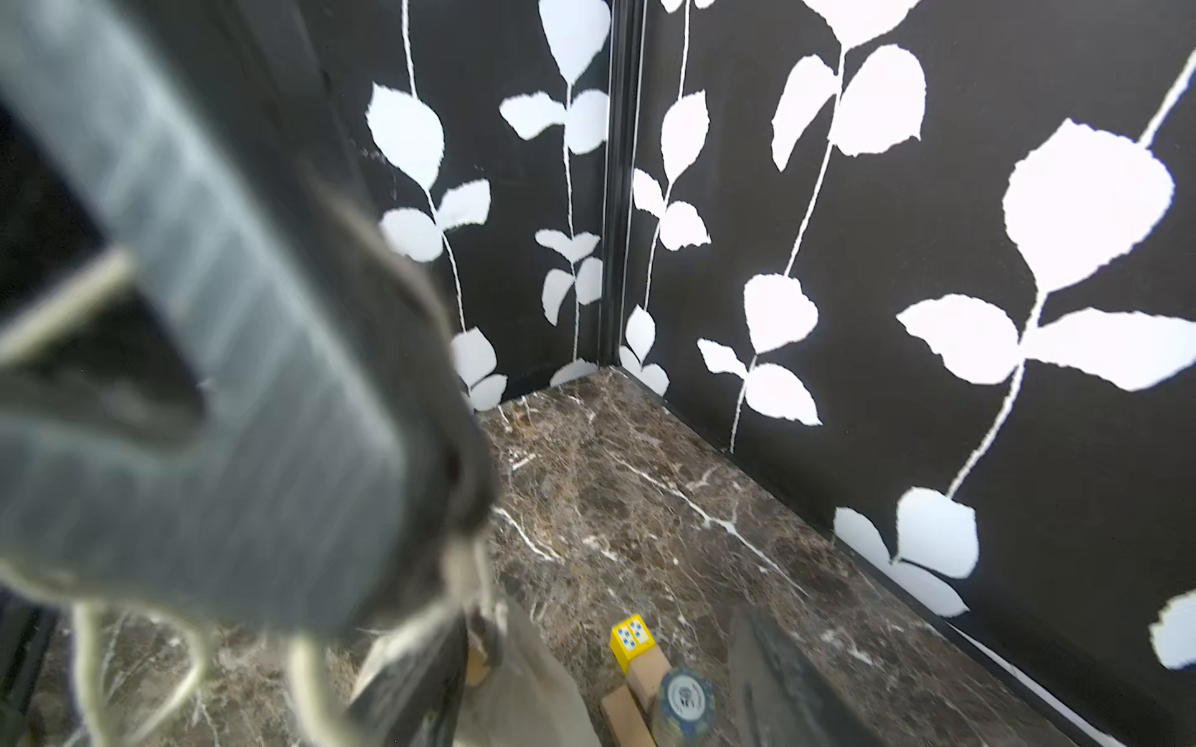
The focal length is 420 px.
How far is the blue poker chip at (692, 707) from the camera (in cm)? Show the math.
Real size ≈ 4.1 cm
Edge pixels: (656, 707), (714, 707)
Size in the image = 714 - 656 = 58 px
Distance = focal length × real size / size in the image = 420 × 4.1 / 58 = 29.7 cm
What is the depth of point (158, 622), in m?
0.373
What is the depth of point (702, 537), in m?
0.486
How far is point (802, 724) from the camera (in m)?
0.062
